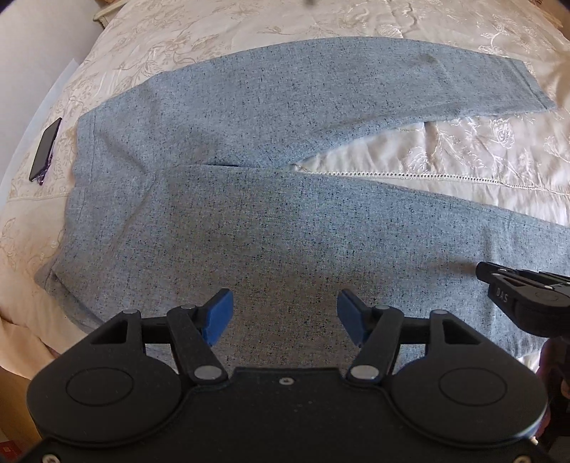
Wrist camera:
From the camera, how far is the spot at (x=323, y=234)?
24.9 cm from the camera.
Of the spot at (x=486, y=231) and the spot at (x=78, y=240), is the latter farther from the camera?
Yes.
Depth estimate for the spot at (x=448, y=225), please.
It's 24.0 cm away.
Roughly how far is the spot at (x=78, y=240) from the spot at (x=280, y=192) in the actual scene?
27.7 cm or so.
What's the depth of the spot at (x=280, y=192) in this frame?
The spot at (x=280, y=192) sits about 25.7 cm away.
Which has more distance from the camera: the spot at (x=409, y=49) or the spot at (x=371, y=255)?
the spot at (x=409, y=49)
